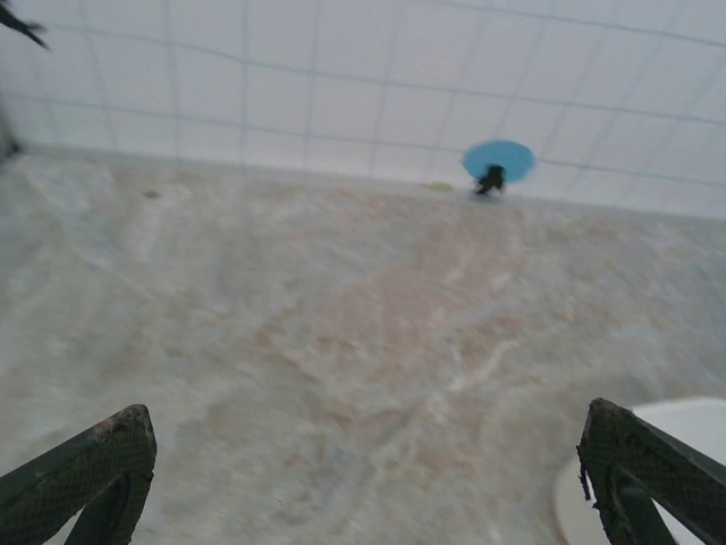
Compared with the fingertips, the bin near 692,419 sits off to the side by 22.3 centimetres right.
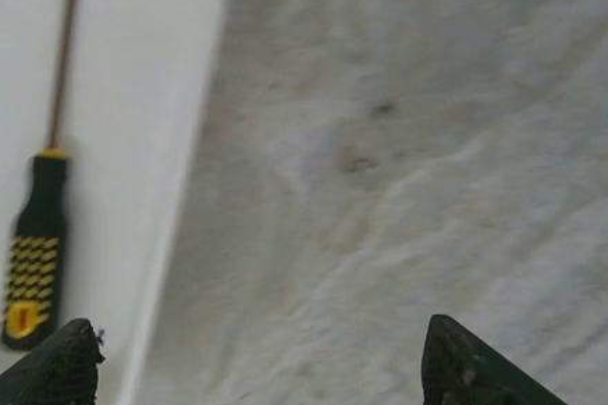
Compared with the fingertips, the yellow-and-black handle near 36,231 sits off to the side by 10.1 centimetres left.
